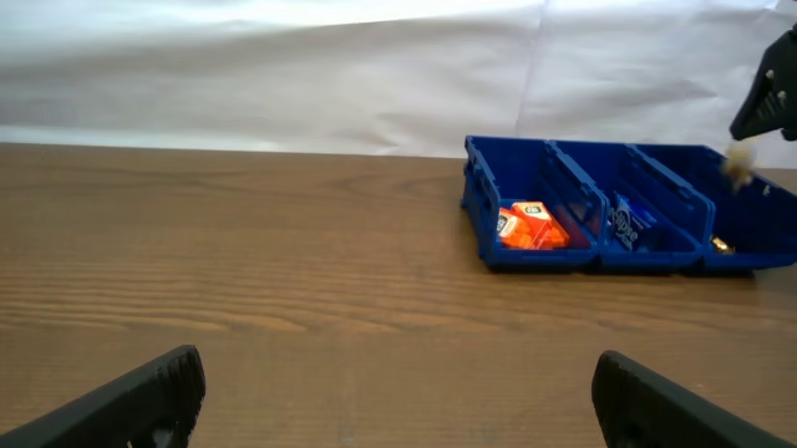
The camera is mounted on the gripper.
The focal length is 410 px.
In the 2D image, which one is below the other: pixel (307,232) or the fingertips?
the fingertips
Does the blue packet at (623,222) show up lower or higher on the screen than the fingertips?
higher
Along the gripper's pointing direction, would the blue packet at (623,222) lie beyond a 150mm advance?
yes
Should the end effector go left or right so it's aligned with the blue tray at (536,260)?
right
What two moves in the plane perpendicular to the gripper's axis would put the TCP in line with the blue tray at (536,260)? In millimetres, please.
right: 117mm, down: 118mm
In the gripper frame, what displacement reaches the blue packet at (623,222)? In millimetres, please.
right: 222mm, down: 110mm, forward: 319mm
